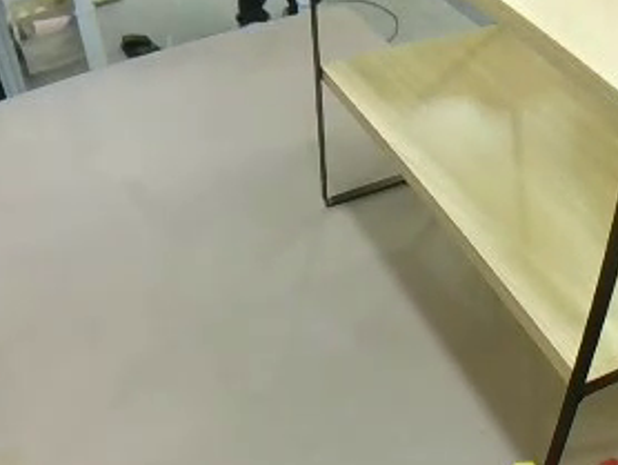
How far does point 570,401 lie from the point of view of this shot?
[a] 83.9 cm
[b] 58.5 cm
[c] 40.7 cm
c
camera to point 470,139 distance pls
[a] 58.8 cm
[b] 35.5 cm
a
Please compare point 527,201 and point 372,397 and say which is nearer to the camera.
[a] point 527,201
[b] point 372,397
a
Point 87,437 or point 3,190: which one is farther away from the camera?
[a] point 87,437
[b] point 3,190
b
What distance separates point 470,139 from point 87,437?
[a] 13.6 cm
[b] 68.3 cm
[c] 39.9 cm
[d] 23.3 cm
c
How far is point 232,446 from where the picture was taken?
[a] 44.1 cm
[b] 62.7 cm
b
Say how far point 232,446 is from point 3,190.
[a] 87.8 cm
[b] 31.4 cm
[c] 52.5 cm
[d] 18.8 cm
c
